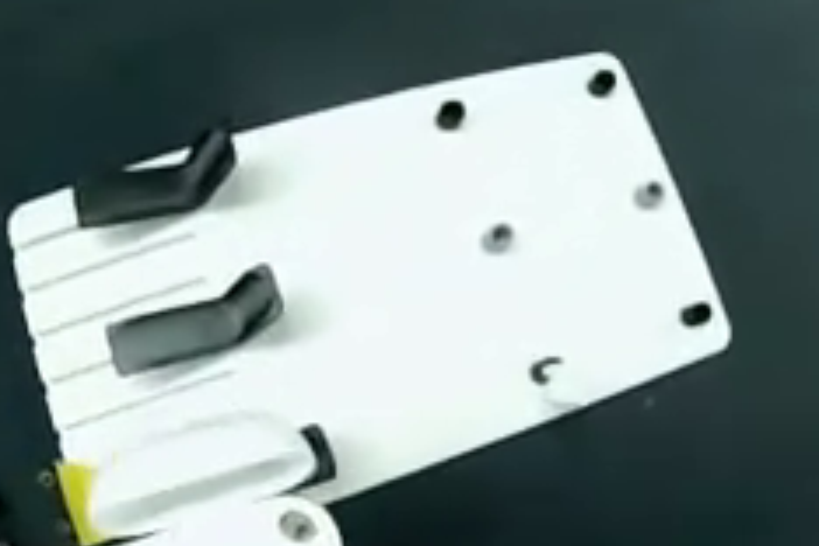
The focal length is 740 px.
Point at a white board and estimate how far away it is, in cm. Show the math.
Location: (421, 320)
Endpoints: (310, 116), (420, 466)
Size in the image = sqrt((420 - 310)^2 + (466 - 116)^2) = 367 px
Actual size: about 15.8 cm
Depth = focal length * actual size / size in the image = 740 * 15.8 / 367 = 31.9 cm
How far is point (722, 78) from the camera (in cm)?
37.4
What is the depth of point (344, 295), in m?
0.299
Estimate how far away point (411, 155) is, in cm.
31.5
